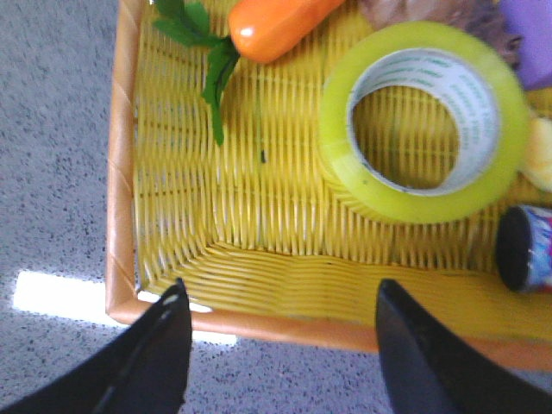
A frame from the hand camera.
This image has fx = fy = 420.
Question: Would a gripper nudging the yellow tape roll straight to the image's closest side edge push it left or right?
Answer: right

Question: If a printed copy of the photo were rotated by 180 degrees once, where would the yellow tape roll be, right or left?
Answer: left

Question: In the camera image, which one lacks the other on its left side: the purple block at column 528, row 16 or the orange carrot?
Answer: the orange carrot

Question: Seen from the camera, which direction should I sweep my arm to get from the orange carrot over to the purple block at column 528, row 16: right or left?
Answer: right

